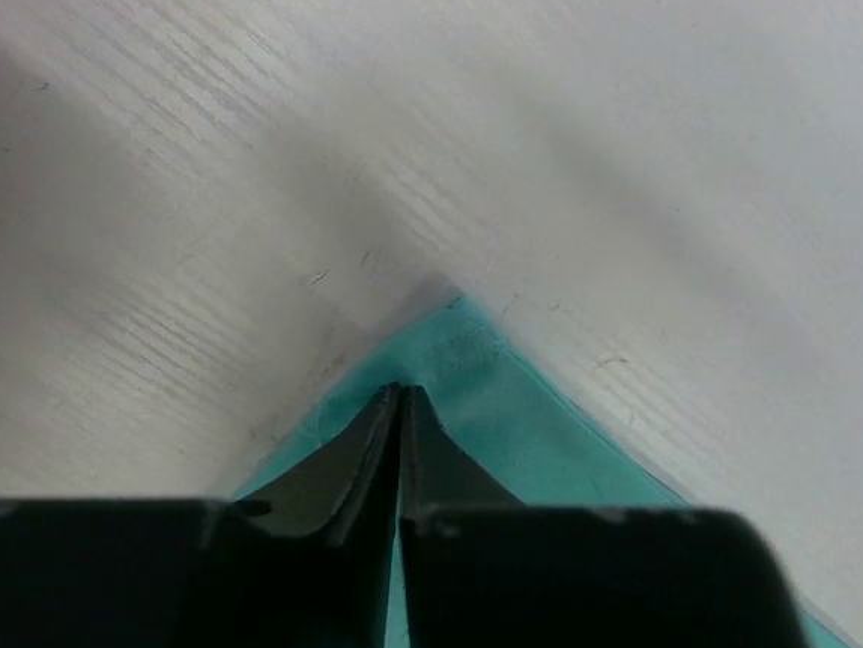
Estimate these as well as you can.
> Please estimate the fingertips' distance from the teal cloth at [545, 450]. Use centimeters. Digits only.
4.5
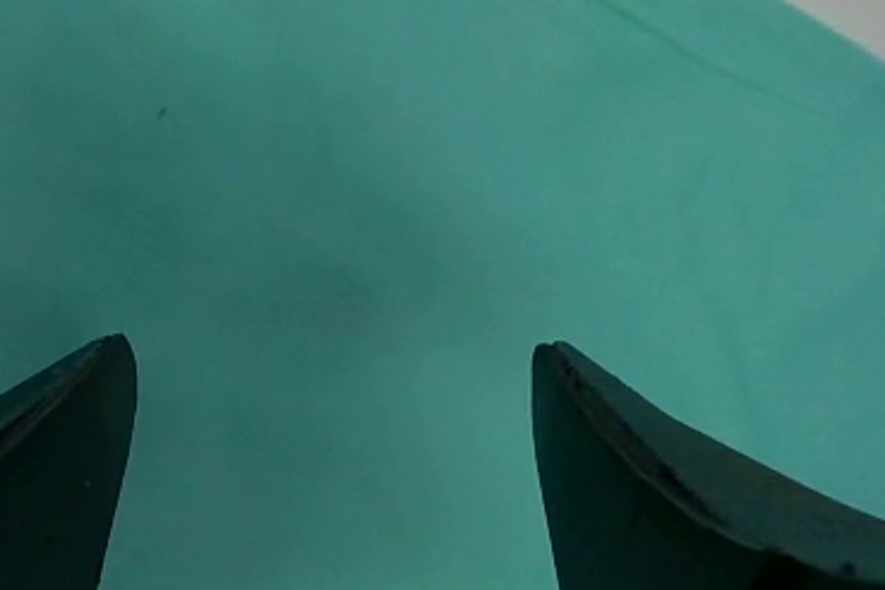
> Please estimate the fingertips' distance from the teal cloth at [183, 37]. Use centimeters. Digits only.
7.7
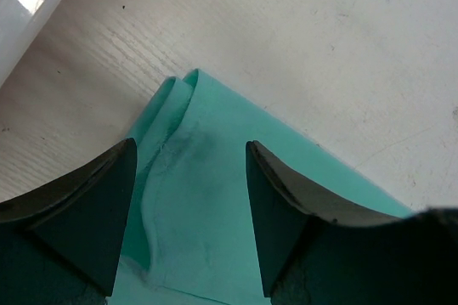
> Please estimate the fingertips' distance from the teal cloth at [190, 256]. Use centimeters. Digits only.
9.4
